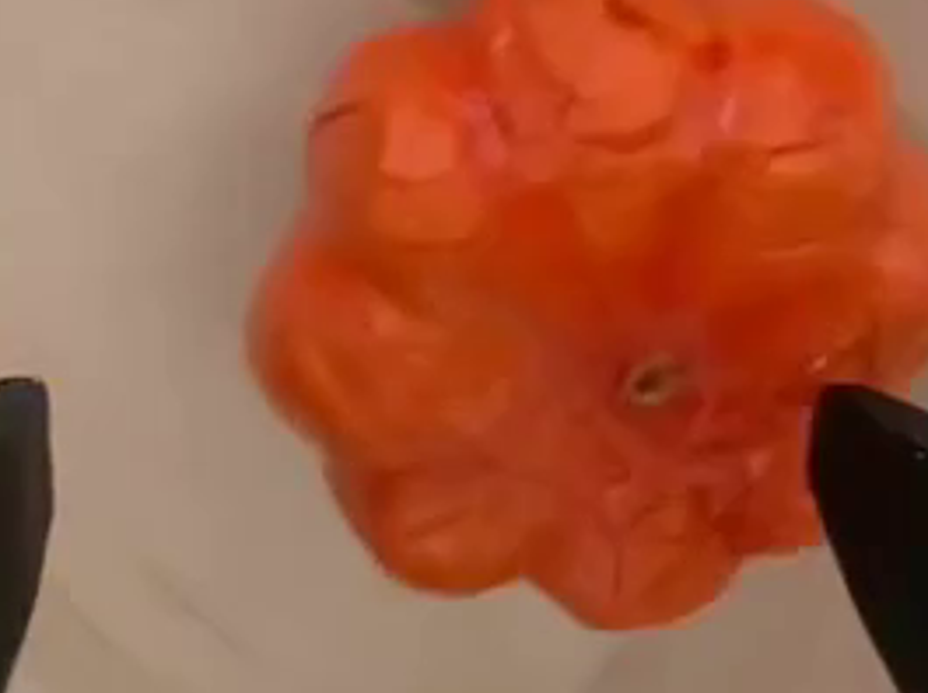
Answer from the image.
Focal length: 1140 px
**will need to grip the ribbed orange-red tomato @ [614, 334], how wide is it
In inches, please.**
2.6 inches

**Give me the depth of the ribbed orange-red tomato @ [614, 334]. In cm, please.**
11.3 centimetres

